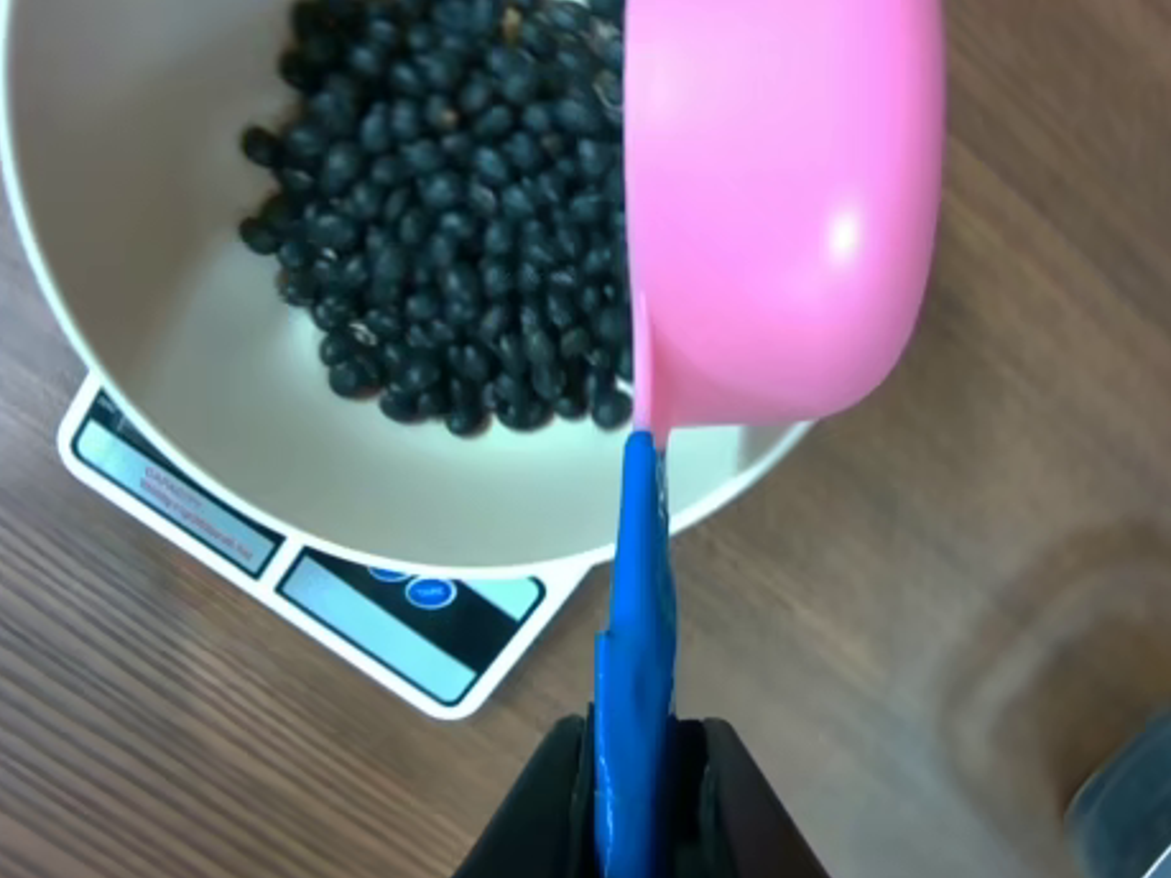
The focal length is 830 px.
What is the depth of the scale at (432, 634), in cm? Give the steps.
Actual span ≈ 14.7 cm
Opposite edges: (72, 474), (527, 647)
Span in the image = √((527 - 72)² + (647 - 474)²) = 487 px
Distance from the camera = focal length × actual span / span in the image = 830 × 14.7 / 487 = 25.1 cm
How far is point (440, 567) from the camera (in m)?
0.165
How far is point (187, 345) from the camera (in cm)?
17.8
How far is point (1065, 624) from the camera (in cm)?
28.2
